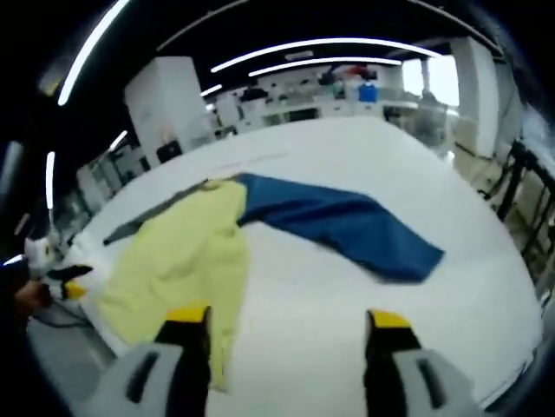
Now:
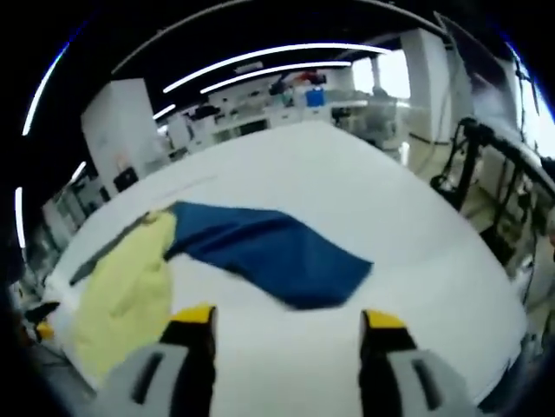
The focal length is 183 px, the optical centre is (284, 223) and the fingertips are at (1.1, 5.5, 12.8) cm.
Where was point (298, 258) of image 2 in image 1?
[384, 238]
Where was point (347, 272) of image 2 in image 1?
[423, 257]
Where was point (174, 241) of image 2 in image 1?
[246, 209]
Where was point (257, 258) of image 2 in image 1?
[348, 234]
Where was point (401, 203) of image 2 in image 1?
[461, 206]
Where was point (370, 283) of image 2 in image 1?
[441, 270]
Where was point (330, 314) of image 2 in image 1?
[412, 290]
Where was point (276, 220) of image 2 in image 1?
[360, 201]
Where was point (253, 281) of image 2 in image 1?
[345, 255]
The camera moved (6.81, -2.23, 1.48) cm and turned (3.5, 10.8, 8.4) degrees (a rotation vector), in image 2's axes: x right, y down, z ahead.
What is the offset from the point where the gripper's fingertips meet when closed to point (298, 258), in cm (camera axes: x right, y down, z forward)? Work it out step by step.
Same point in image 1: (384, 238)
Lens distortion: too large to triangulate
Estimated depth ≈ 19.9 cm
Right of the camera = (x - centre x) × depth / focal length = (298 - 284) × 19.9 / 183 = 1.5 cm
Down from the camera = (y - centre y) × depth / focal length = (258 - 223) × 19.9 / 183 = 3.8 cm
From the fingertips = (right, down, depth) - fingertips = (1.5, 3.8, 19.9) - (1.1, 5.5, 12.8) = (0.4, -1.7, 7.1) cm
Would closing now pinch that exact spot? no
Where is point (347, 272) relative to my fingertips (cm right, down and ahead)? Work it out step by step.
Same point in image 1: (423, 257)
Lens distortion: too large to triangulate
Estimated depth ≈ 17.1 cm
Right of the camera ≈ 6.3 cm
Down from the camera ≈ 4.9 cm
From the fingertips = (right, down, depth) - fingertips = (6.3, 4.9, 17.1) - (1.1, 5.5, 12.8) = (5.2, -0.6, 4.3) cm
Would closing now pinch that exact spot? no
